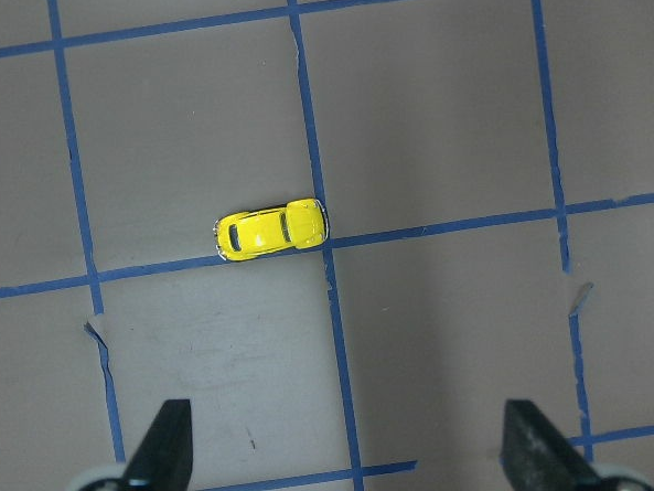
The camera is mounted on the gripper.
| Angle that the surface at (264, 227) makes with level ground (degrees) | 7 |
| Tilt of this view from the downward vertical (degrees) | 5 |
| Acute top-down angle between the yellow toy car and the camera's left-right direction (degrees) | 11 |
